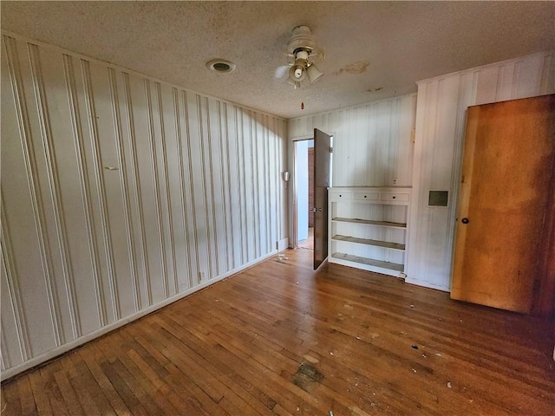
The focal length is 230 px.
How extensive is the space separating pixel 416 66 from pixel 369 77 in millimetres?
436

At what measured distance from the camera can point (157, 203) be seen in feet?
8.08

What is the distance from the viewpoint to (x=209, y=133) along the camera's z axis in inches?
115

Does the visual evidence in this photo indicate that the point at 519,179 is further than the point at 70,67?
Yes

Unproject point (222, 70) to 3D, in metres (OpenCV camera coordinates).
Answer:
(-0.53, -1.33, 2.24)

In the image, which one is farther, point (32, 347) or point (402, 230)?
point (402, 230)

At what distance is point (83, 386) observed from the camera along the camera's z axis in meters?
1.60

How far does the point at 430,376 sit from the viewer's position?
160 cm

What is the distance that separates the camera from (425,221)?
2809 mm

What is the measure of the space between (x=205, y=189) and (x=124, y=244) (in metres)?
1.07

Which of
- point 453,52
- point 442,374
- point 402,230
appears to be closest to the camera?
point 442,374

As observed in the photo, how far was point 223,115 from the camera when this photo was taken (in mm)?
3068

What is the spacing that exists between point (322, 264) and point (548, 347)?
7.68ft

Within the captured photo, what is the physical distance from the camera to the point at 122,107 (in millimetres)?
2154

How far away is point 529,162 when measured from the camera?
2.15 m

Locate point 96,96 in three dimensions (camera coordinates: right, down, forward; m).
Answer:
(-1.56, -0.96, 1.99)

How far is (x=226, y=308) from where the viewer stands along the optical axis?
2.54 metres

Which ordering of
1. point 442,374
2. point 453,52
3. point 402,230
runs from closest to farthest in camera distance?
point 442,374
point 453,52
point 402,230

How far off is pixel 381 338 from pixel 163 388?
172cm

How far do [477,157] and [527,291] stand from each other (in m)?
1.40

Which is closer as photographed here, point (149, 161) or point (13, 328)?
point (13, 328)

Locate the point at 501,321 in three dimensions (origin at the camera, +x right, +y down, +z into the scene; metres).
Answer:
(2.13, 1.08, 2.19)

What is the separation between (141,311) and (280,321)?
144 cm
